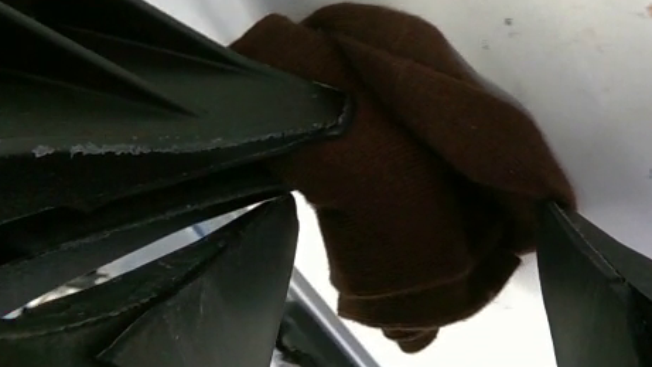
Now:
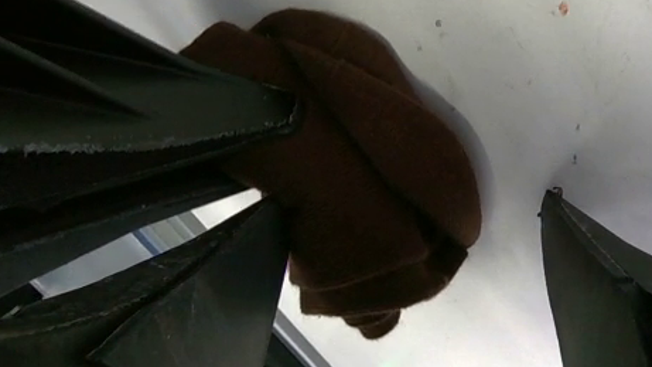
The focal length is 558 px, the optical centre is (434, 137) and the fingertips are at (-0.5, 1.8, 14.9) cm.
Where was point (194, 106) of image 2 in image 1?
[242, 106]
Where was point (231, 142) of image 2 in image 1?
[278, 143]
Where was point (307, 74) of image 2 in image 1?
[362, 72]
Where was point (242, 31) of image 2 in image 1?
[293, 25]
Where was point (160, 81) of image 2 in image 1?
[210, 77]
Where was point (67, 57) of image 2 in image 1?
[114, 52]
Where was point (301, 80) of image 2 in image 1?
[355, 78]
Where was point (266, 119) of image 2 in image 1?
[315, 120]
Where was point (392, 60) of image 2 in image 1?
[455, 59]
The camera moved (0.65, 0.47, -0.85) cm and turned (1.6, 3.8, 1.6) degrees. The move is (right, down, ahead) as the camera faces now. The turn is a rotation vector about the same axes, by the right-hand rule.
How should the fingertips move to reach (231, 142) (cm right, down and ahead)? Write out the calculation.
In image 1: (278, 143)
Lens distortion: small
Without the rotation = (278, 143) rotated by (-1.6, -3.8, -1.6) degrees = (238, 164)
Shift in y = 164 - 142 = 22 px
Pixels from centre = 164 - 137 = 27 px
Depth = (focal length * move down - pixels from centre * move ahead) / shift = (558 * 0.47 - 27 * (-0.85)) / 22 = (262.26 - (-22.95)) / 22 = 285.21 / 22 = 13.0 cm
Right of the camera = (x - centre x) * depth / focal length = (231 - 434) * 13.0 / 558 = -4.7 cm
Down from the camera = (y - centre y) * depth / focal length = (142 - 137) * 13.0 / 558 = 0.1 cm
From the fingertips = (right, down, depth) - fingertips = (-4.7, 0.1, 13.0) - (-0.5, 1.8, 14.9) = (-4.2, -1.7, -1.9) cm
Between the fingers? no
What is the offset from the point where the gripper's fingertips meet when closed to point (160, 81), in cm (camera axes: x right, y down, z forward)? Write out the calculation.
In image 1: (210, 77)
Lens distortion: small
Without the rotation = (210, 77) rotated by (-1.6, -3.8, -1.6) degrees = (165, 98)
Shift in y = 98 - 81 = 17 px
Pixels from centre = 98 - 137 = -39 px
Depth = (focal length * move down - pixels from centre * move ahead) / shift = (558 * 0.47 - (-39) * (-0.85)) / 17 = (262.26 - 33.15) / 17 = 229.11 / 17 = 13.5 cm
Right of the camera = (x - centre x) * depth / focal length = (160 - 434) * 13.5 / 558 = -6.6 cm
Down from the camera = (y - centre y) * depth / focal length = (81 - 137) * 13.5 / 558 = -1.4 cm
From the fingertips = (right, down, depth) - fingertips = (-6.6, -1.4, 13.5) - (-0.5, 1.8, 14.9) = (-6.1, -3.2, -1.4) cm
Between the fingers? no
